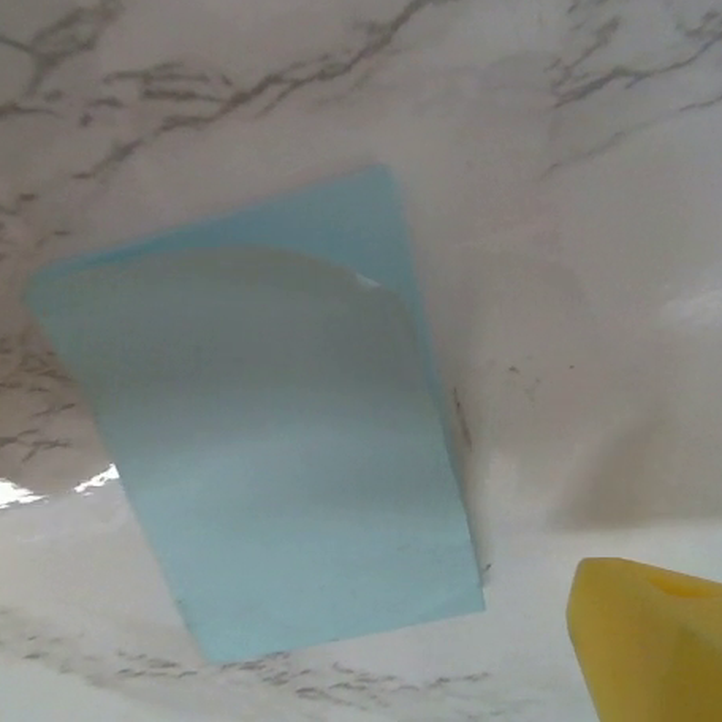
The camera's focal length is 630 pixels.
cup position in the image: Not in the image
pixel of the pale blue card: (271, 469)
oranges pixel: Not visible
